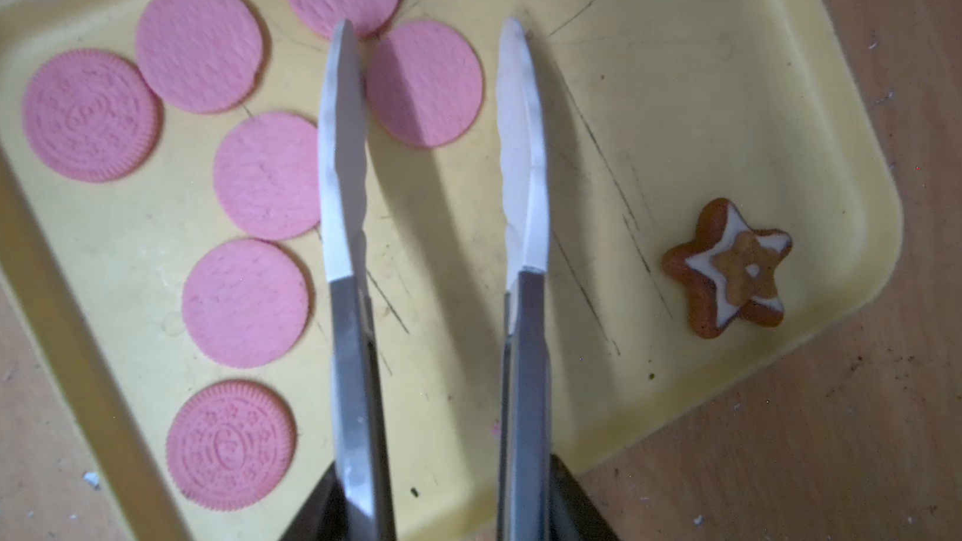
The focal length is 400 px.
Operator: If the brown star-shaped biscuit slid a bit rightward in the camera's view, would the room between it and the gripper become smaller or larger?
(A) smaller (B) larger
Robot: (B)
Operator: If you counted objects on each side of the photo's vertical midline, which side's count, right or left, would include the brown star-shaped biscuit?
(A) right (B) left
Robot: (A)
